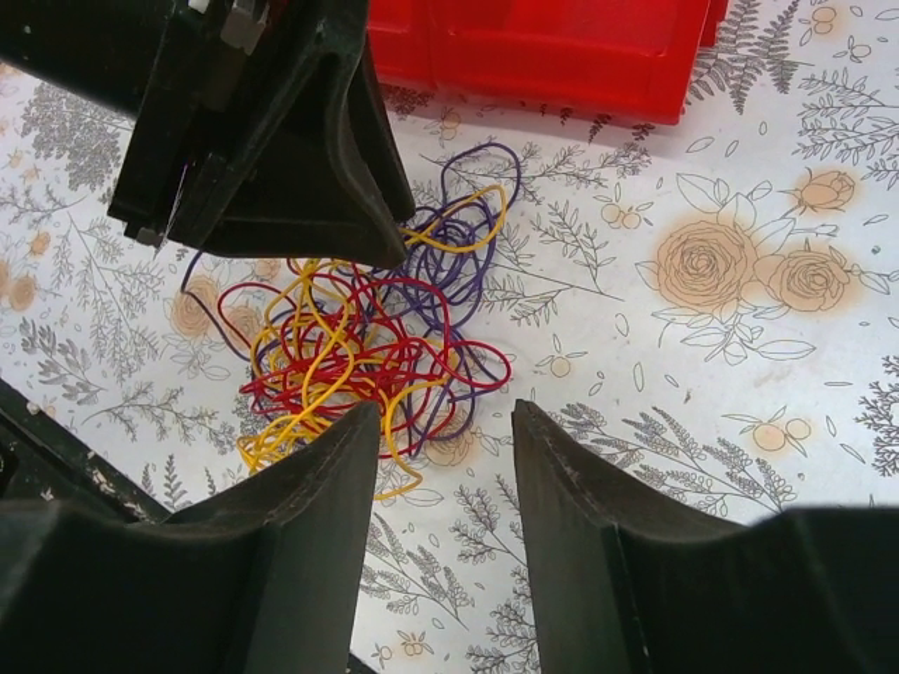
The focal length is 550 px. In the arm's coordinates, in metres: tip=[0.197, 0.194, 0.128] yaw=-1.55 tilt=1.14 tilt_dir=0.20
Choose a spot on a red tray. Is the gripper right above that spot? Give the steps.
Red tray: pixel (615, 56)
Where the gripper would land: (539, 439)
Offset right in the picture ≈ 0.049 m
Offset up in the picture ≈ 0.153 m
Picture right, in the arm's axes = (cos(yaw), sin(yaw)) = (cos(-1.55), sin(-1.55)) = (0.021, -1.000)
Picture up, in the arm's axes = (-sin(yaw), cos(yaw)) = (1.000, 0.021)
Move = offset right × picture right + offset up × picture up = 0.049 × (0.021, -1.000) + 0.153 × (1.000, 0.021) = (0.154, -0.046) m
New position = tip + move = (0.197, 0.194) + (0.154, -0.046) = (0.351, 0.148) m
Distance to move = √(0.154² + (-0.046)²) = 0.161 m
Lined up (within 0.02 m)? 0.161 ≥ 0.02, so no
